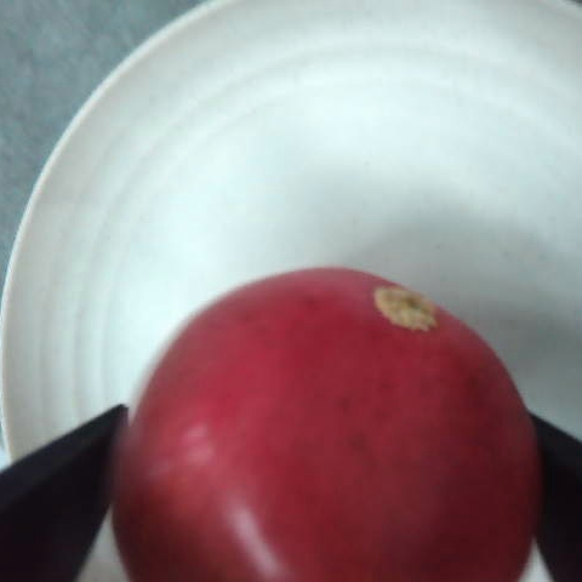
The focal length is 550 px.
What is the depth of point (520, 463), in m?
0.09
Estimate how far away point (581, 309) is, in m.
0.12
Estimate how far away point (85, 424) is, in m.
0.11
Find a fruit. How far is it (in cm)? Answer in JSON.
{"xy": [326, 431], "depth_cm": 7.5}
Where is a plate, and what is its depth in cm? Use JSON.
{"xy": [480, 152], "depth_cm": 12.6}
